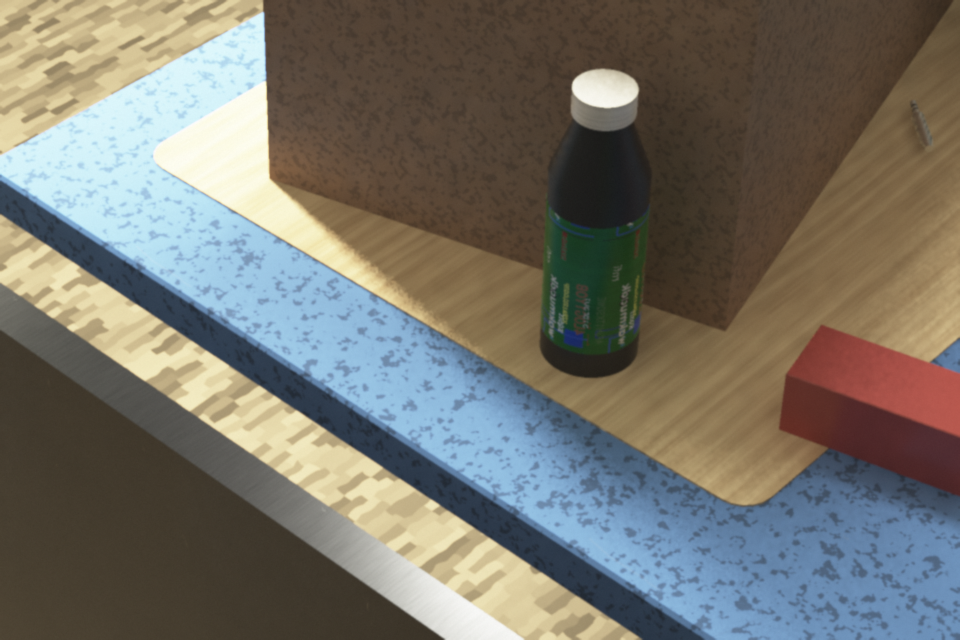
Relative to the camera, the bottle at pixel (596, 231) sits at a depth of 1.24 m.
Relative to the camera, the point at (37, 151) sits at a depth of 1.43 m.
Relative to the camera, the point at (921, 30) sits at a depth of 1.51 m.
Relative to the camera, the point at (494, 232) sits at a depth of 1.36 m.
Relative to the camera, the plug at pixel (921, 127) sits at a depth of 1.45 m.
